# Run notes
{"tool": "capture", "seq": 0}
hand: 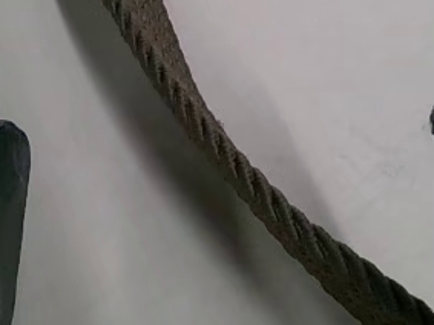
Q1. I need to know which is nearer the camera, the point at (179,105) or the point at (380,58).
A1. point at (179,105)

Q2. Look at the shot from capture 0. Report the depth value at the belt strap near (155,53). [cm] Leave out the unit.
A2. 12.5

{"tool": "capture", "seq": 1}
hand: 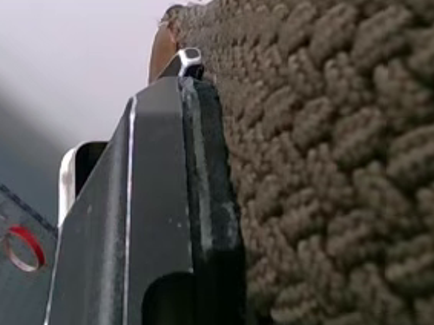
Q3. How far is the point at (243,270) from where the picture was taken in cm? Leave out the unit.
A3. 6.3

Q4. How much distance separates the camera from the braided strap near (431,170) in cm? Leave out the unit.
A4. 5.8

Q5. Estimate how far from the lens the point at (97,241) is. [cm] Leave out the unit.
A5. 6.5

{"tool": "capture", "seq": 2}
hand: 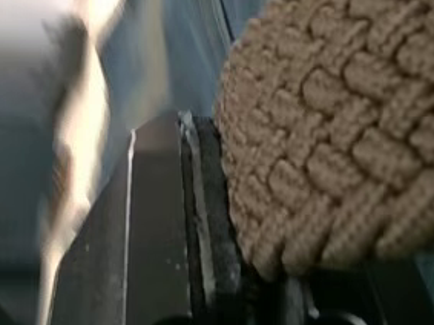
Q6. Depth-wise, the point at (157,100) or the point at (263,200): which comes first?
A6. point at (263,200)

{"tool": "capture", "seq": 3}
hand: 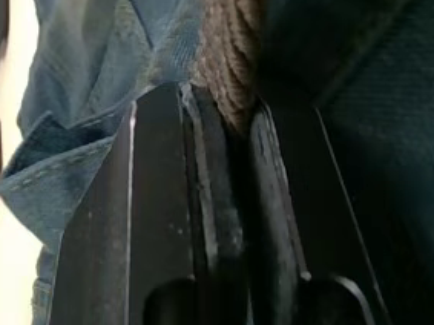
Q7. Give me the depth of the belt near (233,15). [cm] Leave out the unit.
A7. 7.4

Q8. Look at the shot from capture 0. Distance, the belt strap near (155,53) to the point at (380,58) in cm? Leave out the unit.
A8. 6.9

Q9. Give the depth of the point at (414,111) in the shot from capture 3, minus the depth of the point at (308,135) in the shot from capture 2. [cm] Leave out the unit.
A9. 2.3

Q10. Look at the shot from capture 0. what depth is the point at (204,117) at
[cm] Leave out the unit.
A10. 12.1

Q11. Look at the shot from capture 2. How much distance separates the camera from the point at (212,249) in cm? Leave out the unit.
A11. 6.4

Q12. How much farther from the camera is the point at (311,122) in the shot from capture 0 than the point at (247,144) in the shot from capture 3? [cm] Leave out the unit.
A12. 7.5

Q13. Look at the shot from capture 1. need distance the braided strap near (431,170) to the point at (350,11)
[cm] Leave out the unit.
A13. 1.7

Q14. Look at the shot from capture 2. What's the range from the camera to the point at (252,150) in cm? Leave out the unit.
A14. 6.7

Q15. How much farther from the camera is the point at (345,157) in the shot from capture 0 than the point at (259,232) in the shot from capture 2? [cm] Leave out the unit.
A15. 8.1

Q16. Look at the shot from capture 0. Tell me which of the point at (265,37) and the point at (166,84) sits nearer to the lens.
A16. point at (166,84)

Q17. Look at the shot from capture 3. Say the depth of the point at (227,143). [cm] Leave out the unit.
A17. 7.3

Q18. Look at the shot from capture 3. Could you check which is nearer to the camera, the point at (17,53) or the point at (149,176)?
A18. point at (149,176)

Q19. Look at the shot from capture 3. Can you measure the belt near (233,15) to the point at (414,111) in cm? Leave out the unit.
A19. 3.0

